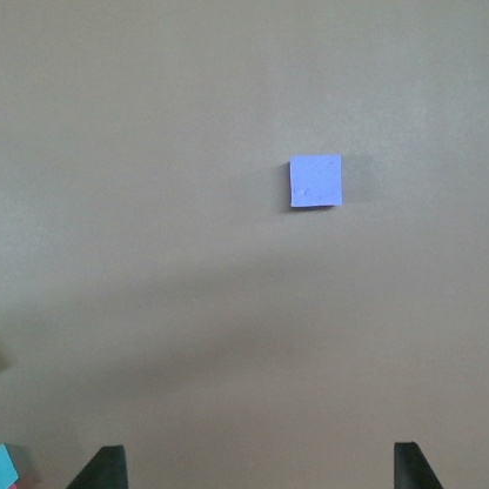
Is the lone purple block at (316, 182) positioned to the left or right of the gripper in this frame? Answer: right
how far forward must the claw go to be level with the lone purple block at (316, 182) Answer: 38.9 cm
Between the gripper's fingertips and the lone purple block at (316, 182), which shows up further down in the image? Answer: the gripper's fingertips
